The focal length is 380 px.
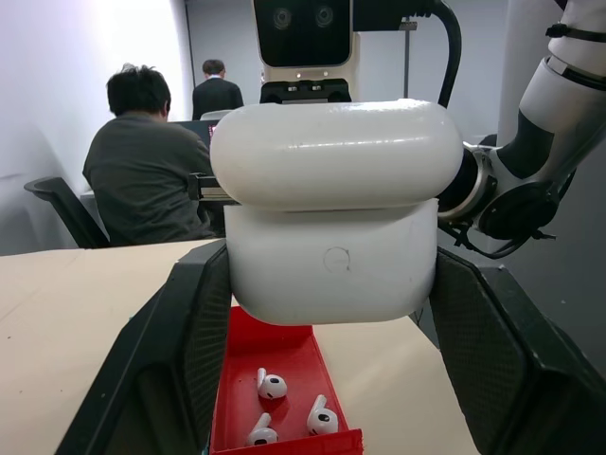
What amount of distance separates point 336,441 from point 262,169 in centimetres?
17.4

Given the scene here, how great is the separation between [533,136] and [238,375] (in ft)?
1.026

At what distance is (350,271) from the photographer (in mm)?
85

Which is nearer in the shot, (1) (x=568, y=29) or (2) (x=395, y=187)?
(2) (x=395, y=187)

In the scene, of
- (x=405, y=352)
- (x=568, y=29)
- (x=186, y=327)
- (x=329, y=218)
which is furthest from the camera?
(x=405, y=352)

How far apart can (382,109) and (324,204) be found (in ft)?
0.078

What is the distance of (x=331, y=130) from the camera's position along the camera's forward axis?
0.075m

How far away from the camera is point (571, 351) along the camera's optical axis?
59 mm

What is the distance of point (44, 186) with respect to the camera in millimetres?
945

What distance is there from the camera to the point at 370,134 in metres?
0.075

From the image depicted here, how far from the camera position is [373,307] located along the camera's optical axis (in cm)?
8.7

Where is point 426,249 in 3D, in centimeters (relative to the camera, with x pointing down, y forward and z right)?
(0.5, 8.7, 3.0)

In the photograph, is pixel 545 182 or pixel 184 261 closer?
pixel 184 261

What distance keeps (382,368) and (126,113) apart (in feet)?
3.195

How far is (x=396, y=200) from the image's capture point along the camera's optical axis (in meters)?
0.080

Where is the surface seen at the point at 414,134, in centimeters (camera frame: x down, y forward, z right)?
(-1.9, 7.5, 2.3)

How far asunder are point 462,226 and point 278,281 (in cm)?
30.3

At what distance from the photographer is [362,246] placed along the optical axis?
8.5 centimetres

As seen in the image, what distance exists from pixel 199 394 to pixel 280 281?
0.030m

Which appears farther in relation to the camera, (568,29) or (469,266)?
(568,29)

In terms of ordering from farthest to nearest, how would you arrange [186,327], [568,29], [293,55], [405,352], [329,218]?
[405,352] → [568,29] → [293,55] → [329,218] → [186,327]

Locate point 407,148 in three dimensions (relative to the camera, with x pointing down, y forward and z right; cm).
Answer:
(-1.6, 7.5, 2.2)

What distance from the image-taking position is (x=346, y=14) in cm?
14.9
